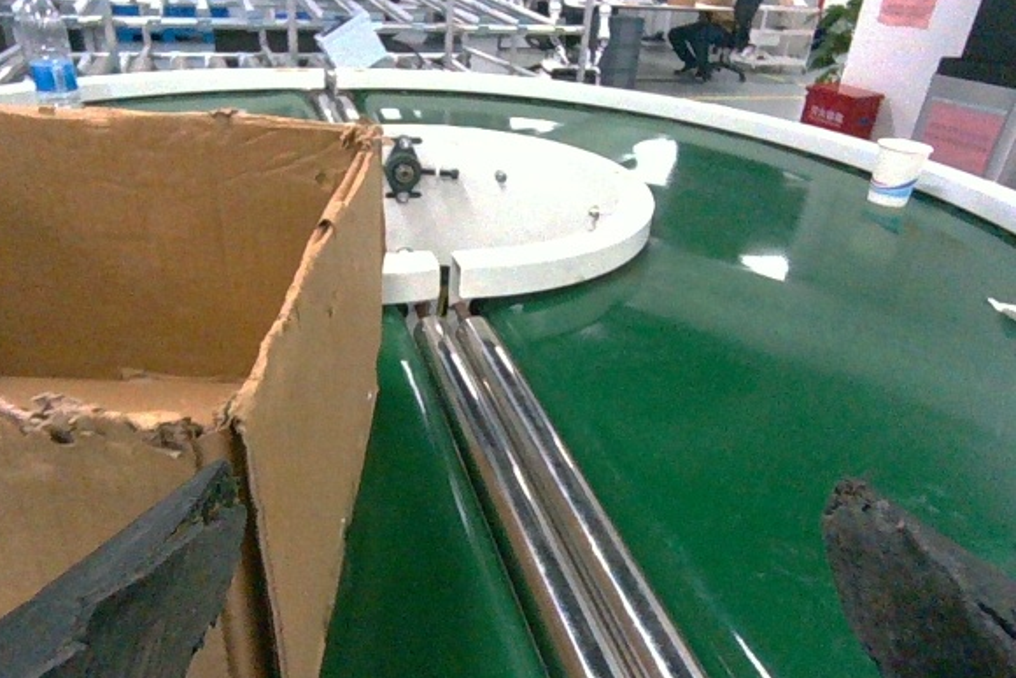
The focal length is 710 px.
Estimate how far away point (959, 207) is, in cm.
103.3
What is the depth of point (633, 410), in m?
0.54
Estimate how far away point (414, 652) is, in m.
0.35
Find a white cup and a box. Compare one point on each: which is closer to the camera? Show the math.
White cup: pixel (901, 160), depth ≈ 99.5 cm
Box: pixel (169, 274), depth ≈ 47.2 cm
Depths: 47.2 < 99.5
Closer: box
